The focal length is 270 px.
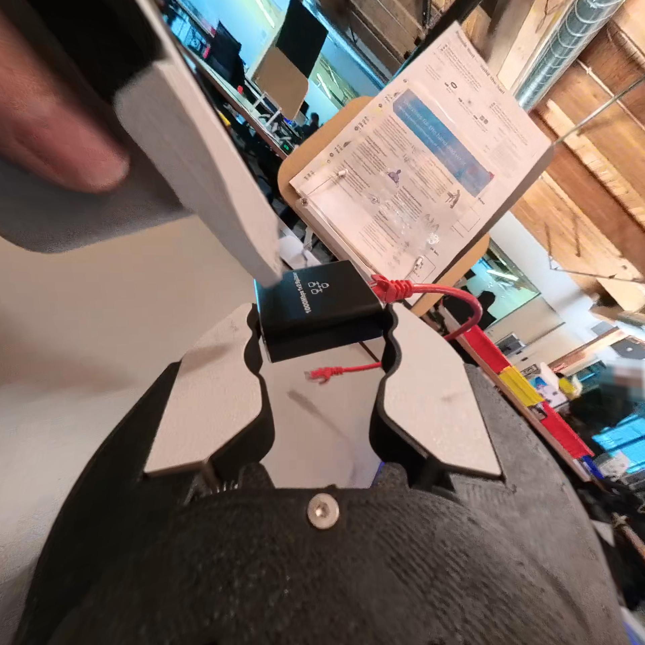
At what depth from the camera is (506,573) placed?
43 millimetres

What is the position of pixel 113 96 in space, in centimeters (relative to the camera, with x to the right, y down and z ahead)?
(-3.9, -4.2, 5.1)

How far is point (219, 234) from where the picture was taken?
0.072m

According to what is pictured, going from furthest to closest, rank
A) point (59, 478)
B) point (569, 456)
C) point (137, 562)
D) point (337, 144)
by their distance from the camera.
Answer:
point (569, 456)
point (337, 144)
point (59, 478)
point (137, 562)

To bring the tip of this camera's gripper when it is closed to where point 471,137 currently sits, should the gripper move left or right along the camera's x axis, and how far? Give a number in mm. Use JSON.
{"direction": "right", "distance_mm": 264}

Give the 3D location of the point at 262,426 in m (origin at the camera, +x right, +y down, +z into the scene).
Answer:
(-0.016, 0.027, 0.072)

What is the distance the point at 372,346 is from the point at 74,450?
467 millimetres

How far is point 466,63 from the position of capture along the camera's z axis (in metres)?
0.489

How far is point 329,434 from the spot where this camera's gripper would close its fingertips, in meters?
0.180

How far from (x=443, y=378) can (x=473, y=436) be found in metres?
0.020

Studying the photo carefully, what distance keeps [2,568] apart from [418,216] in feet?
1.739

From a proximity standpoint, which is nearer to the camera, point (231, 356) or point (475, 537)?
point (475, 537)

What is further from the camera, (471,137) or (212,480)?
(471,137)

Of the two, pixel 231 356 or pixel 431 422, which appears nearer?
pixel 431 422

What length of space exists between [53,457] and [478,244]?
0.567 meters

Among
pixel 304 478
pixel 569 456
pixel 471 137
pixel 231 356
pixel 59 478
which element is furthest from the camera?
pixel 569 456

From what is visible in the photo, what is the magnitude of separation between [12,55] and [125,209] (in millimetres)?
27

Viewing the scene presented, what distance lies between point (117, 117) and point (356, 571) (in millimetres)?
97

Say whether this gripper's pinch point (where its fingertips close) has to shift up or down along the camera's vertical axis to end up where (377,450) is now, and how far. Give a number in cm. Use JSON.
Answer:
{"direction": "down", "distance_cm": 4.5}

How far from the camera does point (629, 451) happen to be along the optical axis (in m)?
4.997

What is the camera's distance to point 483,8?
10.482 feet

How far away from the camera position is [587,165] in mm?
4069

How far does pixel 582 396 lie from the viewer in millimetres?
2507

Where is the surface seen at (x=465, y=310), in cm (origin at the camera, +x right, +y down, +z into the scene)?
(133.9, -11.2, 254.0)

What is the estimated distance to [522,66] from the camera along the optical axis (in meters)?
2.908

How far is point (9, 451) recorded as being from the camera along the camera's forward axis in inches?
4.62

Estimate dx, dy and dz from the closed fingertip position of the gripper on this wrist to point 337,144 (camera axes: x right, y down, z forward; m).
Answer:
(0.024, -0.283, 0.299)
